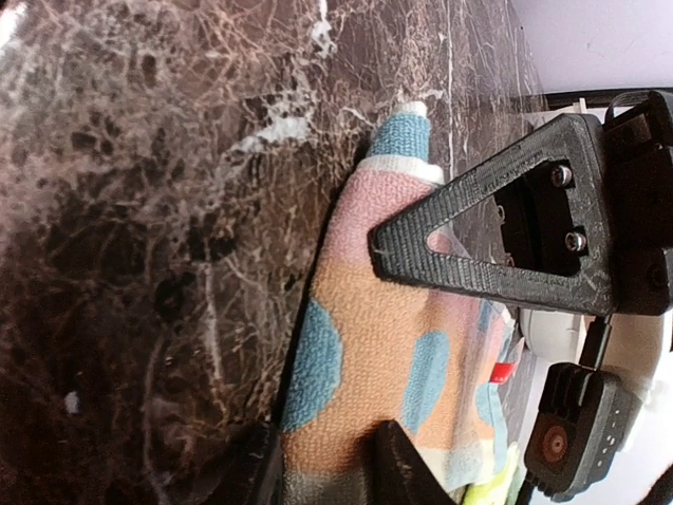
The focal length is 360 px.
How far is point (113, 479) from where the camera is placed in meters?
0.062

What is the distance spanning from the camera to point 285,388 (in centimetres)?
10.6

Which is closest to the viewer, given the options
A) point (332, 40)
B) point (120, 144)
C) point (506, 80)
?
point (120, 144)

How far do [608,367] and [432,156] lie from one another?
0.128m

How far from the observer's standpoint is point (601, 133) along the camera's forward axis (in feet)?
0.316

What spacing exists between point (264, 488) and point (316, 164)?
9.1 cm

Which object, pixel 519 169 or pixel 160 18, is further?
pixel 519 169

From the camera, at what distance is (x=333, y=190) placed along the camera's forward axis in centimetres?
11.9

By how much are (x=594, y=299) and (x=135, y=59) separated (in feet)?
0.455

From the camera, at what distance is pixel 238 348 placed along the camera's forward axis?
0.092 m

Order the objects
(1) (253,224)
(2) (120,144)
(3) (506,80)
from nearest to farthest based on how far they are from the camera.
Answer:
(2) (120,144)
(1) (253,224)
(3) (506,80)

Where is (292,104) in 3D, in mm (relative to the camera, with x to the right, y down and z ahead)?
(-13, -45, 102)

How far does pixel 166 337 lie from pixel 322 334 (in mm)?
42

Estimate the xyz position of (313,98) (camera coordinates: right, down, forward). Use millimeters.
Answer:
(-7, -49, 109)

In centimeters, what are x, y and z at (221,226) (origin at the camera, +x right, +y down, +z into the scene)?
(-2.9, -0.6, 8.7)

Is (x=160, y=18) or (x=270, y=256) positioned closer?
(x=160, y=18)

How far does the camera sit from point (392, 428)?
85 mm

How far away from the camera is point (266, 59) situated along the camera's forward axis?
9.4 centimetres

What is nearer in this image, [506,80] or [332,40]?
[332,40]

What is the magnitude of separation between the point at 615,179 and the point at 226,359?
0.442 feet

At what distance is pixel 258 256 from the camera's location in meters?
0.096

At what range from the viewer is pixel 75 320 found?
0.059 m

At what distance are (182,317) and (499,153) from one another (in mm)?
98
